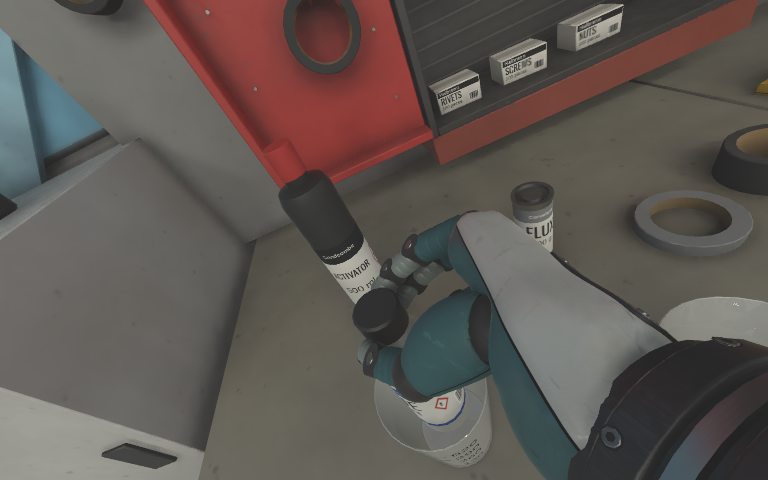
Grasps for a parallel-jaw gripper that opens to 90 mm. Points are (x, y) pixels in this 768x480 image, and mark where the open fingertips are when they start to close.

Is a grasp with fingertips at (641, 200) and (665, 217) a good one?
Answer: Yes

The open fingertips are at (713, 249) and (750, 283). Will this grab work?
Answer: No

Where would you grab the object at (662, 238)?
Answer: [[712, 229], [761, 238]]

